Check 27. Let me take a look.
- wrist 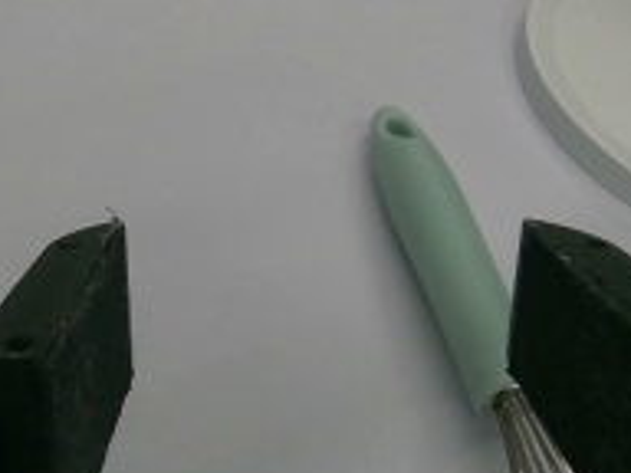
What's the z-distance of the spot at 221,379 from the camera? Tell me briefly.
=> The spot at 221,379 is at a depth of 20.4 centimeters.
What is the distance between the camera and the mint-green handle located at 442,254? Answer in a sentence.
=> The distance from the camera to the mint-green handle located at 442,254 is 21.7 centimeters.
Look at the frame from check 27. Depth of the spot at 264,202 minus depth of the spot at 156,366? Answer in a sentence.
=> The range offset of the spot at 264,202 beyond the spot at 156,366 is 4.5 centimeters.
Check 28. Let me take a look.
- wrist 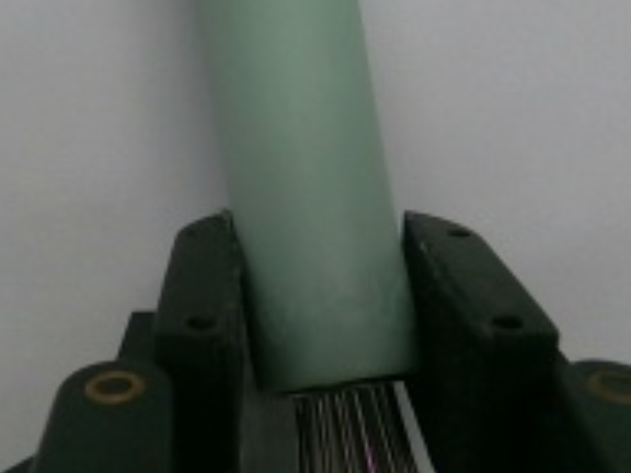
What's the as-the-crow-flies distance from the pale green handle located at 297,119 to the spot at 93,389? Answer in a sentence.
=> Measured in 3D, the distance from the pale green handle located at 297,119 to the spot at 93,389 is 3.8 centimeters.
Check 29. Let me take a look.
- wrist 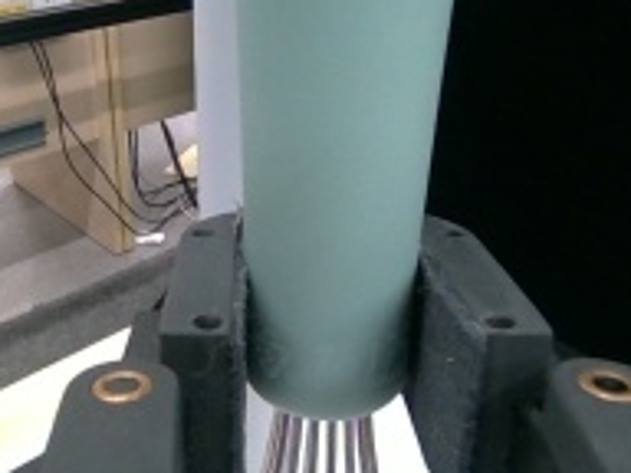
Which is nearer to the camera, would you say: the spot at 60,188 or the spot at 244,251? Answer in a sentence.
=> Of the spot at 60,188 and the spot at 244,251, the shallower in depth is the spot at 244,251.
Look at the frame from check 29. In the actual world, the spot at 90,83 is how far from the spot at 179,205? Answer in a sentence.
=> The distance from the spot at 90,83 to the spot at 179,205 is 52.5 centimeters.
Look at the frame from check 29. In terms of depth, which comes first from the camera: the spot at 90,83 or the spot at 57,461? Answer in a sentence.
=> Of the spot at 90,83 and the spot at 57,461, nearest the camera position is the spot at 57,461.
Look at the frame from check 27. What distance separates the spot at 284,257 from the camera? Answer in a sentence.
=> In camera coordinates, the spot at 284,257 has a depth of 23.5 centimeters.
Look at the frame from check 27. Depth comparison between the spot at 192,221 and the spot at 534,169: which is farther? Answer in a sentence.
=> Between the spot at 192,221 and the spot at 534,169, the more distant from the lens is the spot at 534,169.
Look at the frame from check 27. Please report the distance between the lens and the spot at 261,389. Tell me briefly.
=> The depth of the spot at 261,389 is 20.4 centimeters.
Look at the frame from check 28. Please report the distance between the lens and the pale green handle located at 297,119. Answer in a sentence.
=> The depth of the pale green handle located at 297,119 is 8.2 centimeters.
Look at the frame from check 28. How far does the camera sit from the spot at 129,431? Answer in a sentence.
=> The spot at 129,431 appears at a camera distance of 6.0 centimeters.
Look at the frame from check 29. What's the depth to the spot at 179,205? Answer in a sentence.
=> The range from the camera to the spot at 179,205 is 198.5 centimeters.
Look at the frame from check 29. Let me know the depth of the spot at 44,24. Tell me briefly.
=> The depth of the spot at 44,24 is 107.5 centimeters.
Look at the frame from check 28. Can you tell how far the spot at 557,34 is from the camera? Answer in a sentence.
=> Looking through the camera, the spot at 557,34 is about 12.9 centimeters away.
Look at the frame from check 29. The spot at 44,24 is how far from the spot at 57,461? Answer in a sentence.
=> The distance separating the spot at 57,461 and the spot at 44,24 is roughly 114.7 centimeters.
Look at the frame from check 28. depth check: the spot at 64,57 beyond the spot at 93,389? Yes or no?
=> yes
